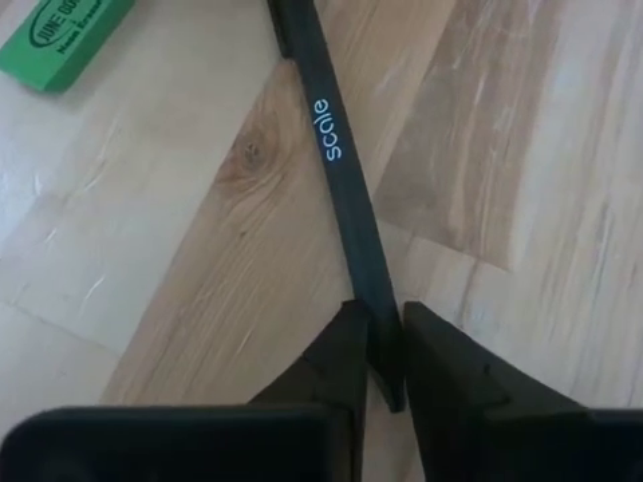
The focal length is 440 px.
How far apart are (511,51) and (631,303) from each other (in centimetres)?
7.8

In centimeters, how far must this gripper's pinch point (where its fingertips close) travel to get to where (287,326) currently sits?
2.5

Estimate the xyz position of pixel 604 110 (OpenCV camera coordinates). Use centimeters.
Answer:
(8.0, -3.7, 11.9)

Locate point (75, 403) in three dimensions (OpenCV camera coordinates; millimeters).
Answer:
(-59, 39, 108)

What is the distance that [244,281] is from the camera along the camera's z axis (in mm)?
113

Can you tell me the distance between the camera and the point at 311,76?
0.119 m

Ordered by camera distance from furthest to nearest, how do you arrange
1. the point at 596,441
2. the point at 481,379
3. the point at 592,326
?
the point at 592,326 → the point at 481,379 → the point at 596,441

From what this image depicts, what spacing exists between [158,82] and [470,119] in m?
0.090

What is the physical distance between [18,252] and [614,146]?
0.164 meters

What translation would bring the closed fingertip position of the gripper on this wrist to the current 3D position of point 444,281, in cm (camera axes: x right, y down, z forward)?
(1.5, -0.9, 0.1)

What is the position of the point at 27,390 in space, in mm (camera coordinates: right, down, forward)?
(-72, 37, 109)

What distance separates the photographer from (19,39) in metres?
0.128

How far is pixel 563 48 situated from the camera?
0.124 meters

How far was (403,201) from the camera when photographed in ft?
0.379

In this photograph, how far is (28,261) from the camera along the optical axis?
0.118m

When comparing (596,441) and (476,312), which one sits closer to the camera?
(596,441)

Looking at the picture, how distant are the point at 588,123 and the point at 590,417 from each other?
0.356ft

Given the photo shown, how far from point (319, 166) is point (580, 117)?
7.5cm

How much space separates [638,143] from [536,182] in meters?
0.032

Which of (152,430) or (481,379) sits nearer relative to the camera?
(152,430)

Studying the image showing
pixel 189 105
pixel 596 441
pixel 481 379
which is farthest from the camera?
pixel 189 105

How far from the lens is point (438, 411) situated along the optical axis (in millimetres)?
74

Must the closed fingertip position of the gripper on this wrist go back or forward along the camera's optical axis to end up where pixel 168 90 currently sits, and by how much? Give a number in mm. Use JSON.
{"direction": "forward", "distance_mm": 20}

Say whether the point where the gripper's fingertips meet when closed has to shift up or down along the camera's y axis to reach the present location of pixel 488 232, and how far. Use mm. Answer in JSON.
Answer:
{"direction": "up", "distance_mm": 22}

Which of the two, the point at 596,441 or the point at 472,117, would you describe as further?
the point at 472,117

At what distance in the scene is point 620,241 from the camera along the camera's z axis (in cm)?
10.9

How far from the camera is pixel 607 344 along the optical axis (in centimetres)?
10.3
